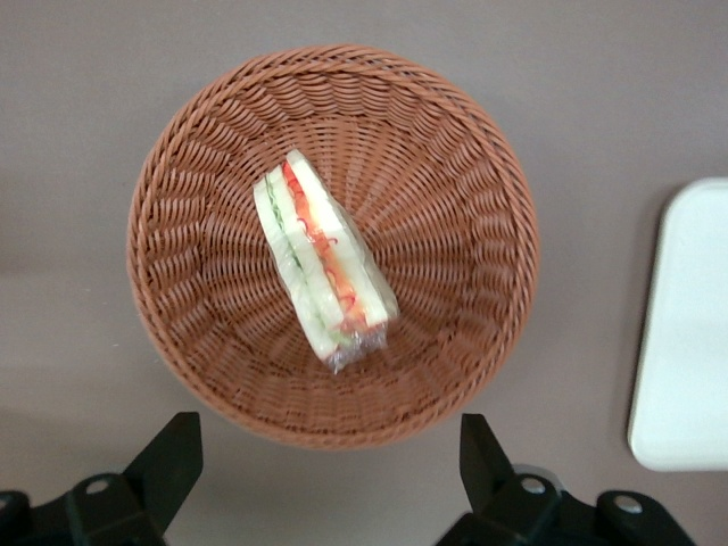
Query: Of the spot at (185,319) and the spot at (537,514), which is a longer way from the camera?
Result: The spot at (185,319)
Query: Of the spot at (100,429) and the spot at (633,38), which is a longer way from the camera?
Result: The spot at (100,429)
Query: Of the spot at (470,462) and the spot at (671,55), which is a longer way from the camera?
Result: The spot at (671,55)
Query: If I'm looking through this camera, how far away is the spot at (402,156)?
Result: About 33.4 cm
Query: What's the as-the-crow-flies distance from the spot at (470,462) to the spot at (185,319)?
Result: About 27.3 cm
